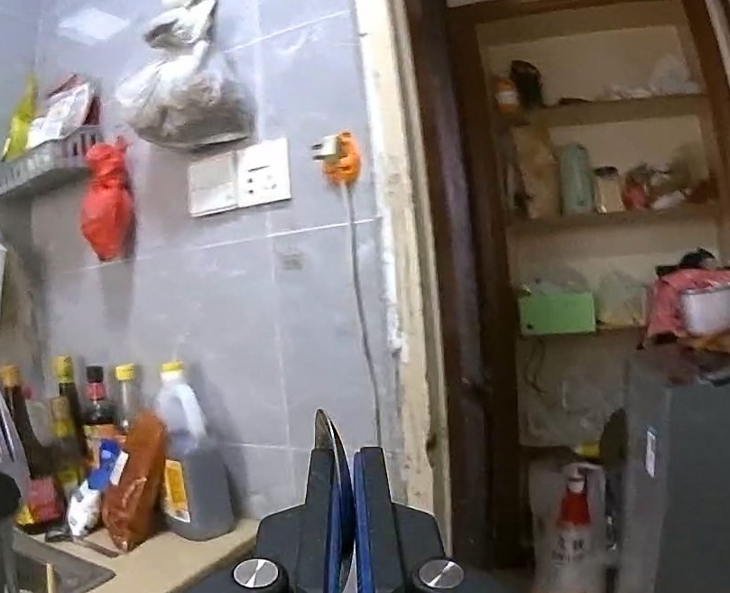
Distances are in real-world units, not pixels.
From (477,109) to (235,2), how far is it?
1.241 meters

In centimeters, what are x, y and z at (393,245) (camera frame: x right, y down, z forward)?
(3.7, -6.5, 70.1)

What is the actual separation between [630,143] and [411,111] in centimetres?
142.3

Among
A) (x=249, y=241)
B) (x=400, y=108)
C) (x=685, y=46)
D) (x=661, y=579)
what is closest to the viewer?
(x=400, y=108)

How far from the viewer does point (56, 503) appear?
738 millimetres

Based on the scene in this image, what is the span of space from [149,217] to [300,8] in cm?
40.4

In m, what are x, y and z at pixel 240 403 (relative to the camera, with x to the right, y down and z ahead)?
(-0.181, 0.156, 0.786)

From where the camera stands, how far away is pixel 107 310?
89.3cm

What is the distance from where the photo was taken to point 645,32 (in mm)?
1714

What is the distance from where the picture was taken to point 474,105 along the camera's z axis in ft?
6.043

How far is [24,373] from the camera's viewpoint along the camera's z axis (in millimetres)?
915

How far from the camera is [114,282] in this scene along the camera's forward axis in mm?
884

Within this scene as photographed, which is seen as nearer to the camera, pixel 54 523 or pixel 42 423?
pixel 54 523

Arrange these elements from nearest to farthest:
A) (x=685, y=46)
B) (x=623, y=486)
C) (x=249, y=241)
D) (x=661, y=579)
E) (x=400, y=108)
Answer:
(x=400, y=108)
(x=249, y=241)
(x=661, y=579)
(x=623, y=486)
(x=685, y=46)

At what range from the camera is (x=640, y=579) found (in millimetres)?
998

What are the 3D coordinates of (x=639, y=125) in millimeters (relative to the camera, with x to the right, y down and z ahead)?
(993, -621, 1766)

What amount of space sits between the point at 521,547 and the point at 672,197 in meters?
1.365

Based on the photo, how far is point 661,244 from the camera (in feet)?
5.714

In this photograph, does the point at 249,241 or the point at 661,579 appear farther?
the point at 661,579

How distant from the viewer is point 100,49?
0.893 m

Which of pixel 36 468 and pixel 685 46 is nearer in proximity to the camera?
pixel 36 468

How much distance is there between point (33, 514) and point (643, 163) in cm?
201.1

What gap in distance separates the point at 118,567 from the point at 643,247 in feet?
5.974
